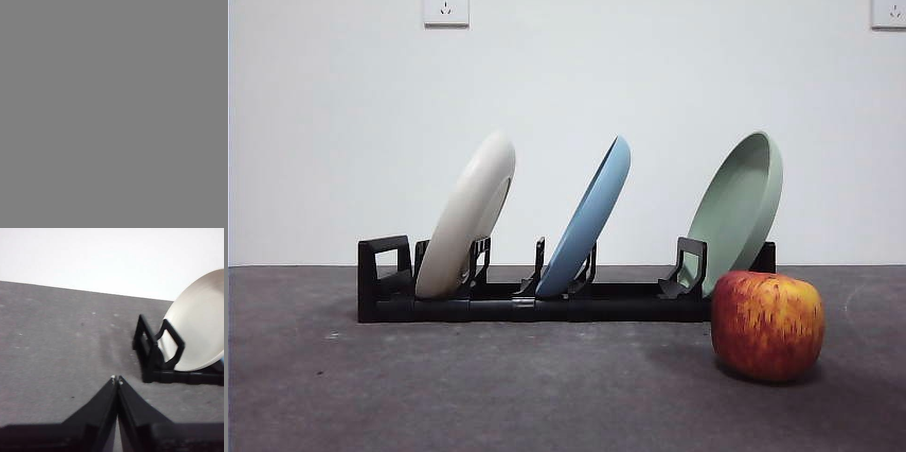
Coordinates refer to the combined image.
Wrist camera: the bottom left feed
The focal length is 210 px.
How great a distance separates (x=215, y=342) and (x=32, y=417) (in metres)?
0.30

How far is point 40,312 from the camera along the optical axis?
1.794 feet

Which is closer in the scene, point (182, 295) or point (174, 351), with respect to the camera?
point (174, 351)

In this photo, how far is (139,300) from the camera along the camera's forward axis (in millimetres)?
759

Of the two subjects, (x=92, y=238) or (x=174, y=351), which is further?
(x=92, y=238)

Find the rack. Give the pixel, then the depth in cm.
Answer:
[153, 351], 33.8 cm

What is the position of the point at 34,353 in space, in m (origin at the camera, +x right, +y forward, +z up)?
(-0.140, 0.390, -0.025)

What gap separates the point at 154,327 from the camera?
0.58 meters

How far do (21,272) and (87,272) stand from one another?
21.9cm

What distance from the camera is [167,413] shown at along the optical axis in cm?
31.2

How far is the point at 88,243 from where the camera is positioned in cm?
69.1

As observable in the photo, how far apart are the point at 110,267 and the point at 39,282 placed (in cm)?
25.1

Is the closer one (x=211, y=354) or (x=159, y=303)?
(x=211, y=354)

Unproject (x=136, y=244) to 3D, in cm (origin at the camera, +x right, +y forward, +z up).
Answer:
(8.1, 70.2, 31.6)

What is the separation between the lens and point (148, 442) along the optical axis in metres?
0.05

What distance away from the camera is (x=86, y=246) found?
0.69 metres

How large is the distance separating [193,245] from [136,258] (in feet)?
0.65

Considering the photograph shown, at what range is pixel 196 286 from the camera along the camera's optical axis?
0.44m
